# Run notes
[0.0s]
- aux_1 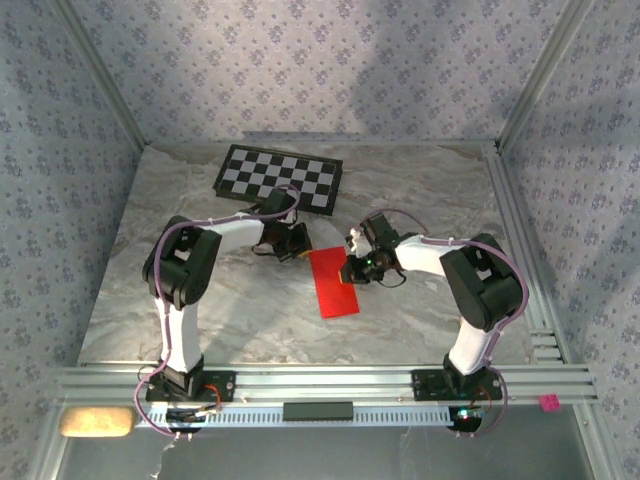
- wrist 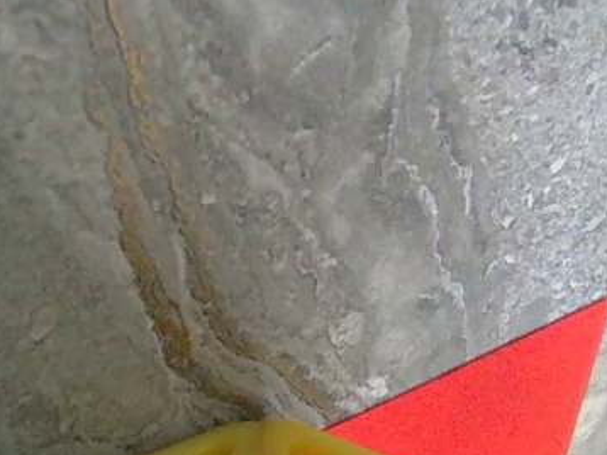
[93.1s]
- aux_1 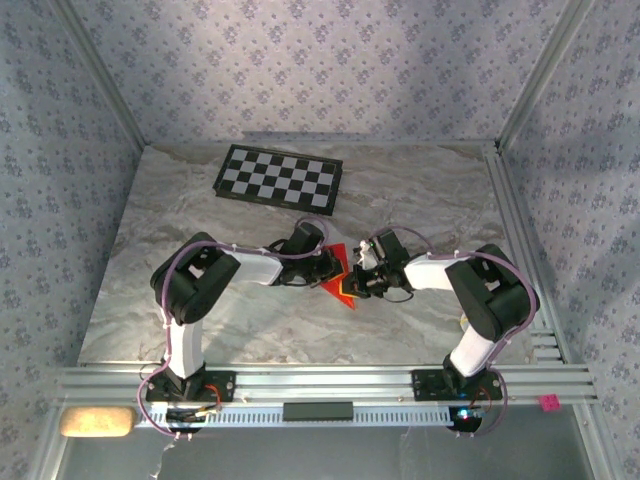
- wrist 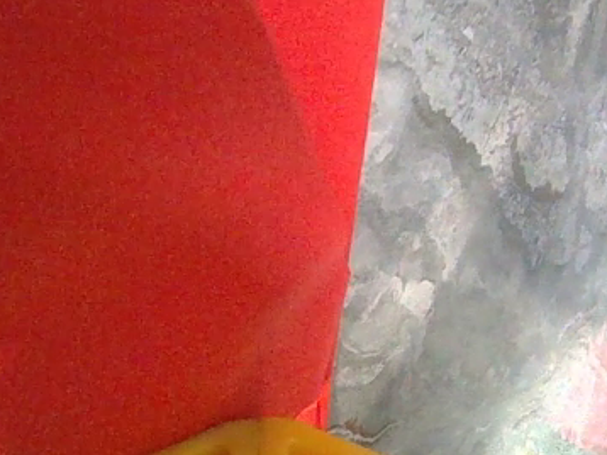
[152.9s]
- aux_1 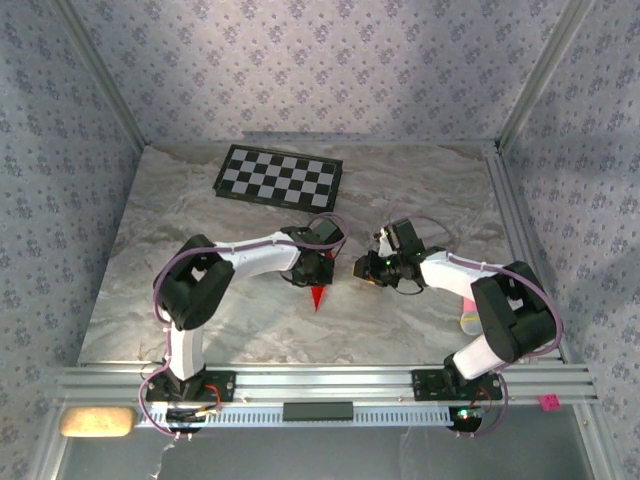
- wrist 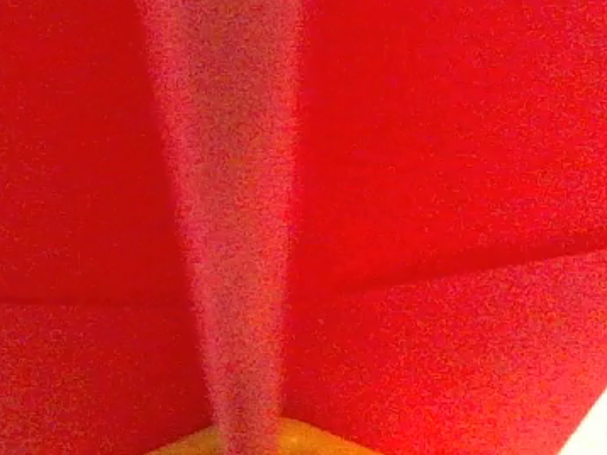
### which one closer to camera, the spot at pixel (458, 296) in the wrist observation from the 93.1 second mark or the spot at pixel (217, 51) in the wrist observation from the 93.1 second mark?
The spot at pixel (217, 51) in the wrist observation from the 93.1 second mark

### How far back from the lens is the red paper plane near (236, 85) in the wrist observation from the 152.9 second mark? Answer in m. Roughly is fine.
Approx. 0.08 m

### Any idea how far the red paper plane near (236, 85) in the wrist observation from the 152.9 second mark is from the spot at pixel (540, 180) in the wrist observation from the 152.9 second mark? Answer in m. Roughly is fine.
Approx. 0.04 m

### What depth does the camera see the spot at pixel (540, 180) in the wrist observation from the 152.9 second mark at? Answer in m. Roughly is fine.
Approx. 0.09 m

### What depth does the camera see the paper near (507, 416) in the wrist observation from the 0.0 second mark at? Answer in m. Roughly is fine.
Approx. 0.14 m

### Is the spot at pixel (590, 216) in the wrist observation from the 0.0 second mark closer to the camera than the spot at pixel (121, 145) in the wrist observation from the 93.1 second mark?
No

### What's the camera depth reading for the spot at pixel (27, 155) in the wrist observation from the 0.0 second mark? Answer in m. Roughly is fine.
Approx. 0.06 m

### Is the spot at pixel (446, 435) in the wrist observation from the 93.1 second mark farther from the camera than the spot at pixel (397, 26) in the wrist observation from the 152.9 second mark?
Yes

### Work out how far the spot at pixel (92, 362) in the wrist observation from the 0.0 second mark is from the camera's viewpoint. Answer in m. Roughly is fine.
Approx. 0.07 m

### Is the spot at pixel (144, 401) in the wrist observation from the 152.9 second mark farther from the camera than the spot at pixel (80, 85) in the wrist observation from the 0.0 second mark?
Yes

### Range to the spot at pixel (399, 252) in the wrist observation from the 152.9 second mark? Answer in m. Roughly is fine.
Approx. 0.09 m

